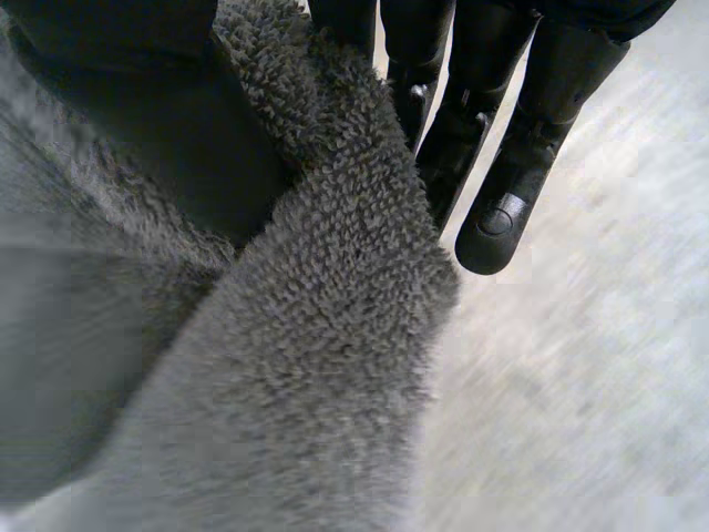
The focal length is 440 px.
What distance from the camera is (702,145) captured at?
2.255ft

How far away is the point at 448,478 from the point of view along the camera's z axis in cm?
49.9

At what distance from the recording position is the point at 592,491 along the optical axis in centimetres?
49.6

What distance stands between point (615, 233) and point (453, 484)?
41.9 cm

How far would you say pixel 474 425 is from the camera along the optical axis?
1.718 ft

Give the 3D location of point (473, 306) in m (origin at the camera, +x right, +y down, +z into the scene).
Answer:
(0.164, 0.059, 0.584)

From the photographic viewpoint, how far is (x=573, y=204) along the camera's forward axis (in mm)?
646

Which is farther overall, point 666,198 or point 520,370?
point 666,198

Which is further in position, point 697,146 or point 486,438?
point 697,146

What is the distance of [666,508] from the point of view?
49.1cm

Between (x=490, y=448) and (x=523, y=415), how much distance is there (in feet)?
0.193

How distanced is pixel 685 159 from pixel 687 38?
0.265 metres

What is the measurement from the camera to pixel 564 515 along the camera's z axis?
0.486m

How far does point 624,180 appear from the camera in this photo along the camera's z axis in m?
0.663

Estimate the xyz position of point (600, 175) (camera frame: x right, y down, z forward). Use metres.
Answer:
(0.385, -0.133, 0.666)

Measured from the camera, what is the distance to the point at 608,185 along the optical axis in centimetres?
65.9

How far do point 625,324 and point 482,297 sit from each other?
7.51 inches

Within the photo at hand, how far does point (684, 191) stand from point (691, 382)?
29.2cm

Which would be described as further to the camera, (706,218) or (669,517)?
(706,218)

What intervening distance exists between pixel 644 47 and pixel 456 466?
2.549ft

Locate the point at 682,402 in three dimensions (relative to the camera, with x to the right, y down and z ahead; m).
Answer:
(0.412, 0.174, 0.536)
